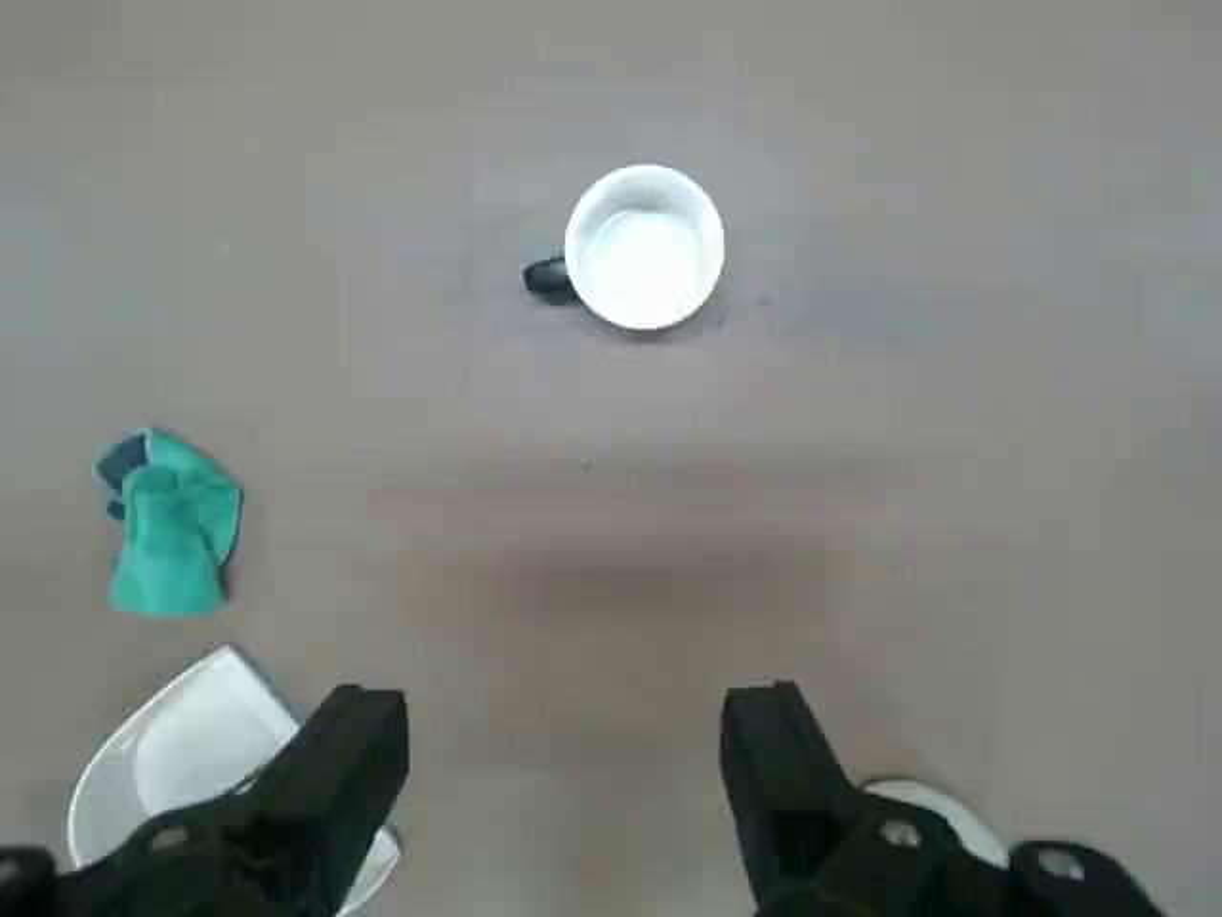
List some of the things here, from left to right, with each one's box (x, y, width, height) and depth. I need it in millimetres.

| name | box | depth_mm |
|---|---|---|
| white plastic container | [67, 646, 334, 269] | 582 |
| green cloth | [109, 430, 133, 187] | 527 |
| white mug | [523, 164, 201, 167] | 517 |
| white round object | [861, 779, 147, 90] | 590 |

